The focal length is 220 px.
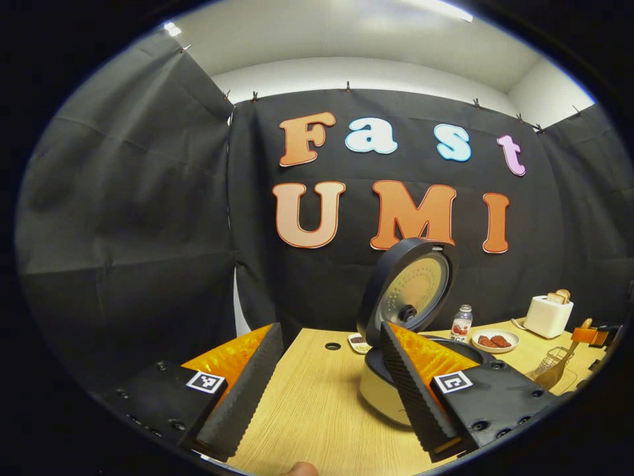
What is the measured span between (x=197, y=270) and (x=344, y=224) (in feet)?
2.05

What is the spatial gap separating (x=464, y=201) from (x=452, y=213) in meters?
0.09

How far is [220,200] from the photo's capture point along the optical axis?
0.92 m

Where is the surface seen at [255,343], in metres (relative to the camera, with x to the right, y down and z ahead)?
(-0.039, 0.074, 0.113)

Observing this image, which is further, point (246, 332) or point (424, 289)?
point (246, 332)

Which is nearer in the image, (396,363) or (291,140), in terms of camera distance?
(396,363)

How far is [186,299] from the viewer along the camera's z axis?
63.5cm

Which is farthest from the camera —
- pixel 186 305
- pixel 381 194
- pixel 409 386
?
pixel 381 194

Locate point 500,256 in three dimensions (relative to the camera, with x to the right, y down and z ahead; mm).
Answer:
(851, 92, 701)

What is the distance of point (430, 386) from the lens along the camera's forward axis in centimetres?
5.9

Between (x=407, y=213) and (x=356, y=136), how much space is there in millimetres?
458

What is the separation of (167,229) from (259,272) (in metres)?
0.52

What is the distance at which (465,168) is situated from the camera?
74.3cm

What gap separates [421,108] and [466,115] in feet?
0.92

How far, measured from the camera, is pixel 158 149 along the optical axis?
514 mm

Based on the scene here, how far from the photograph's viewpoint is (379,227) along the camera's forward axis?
816mm

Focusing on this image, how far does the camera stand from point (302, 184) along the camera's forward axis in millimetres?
896

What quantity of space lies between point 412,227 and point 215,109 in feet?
3.78

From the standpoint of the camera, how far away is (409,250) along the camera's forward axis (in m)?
0.31

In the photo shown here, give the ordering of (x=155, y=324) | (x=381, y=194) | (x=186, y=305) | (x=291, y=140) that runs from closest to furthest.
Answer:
(x=155, y=324), (x=186, y=305), (x=381, y=194), (x=291, y=140)

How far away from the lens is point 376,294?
12.58 inches

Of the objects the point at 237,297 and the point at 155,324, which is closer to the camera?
the point at 155,324

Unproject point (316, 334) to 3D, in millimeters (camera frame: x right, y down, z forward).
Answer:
(-5, 443, 773)
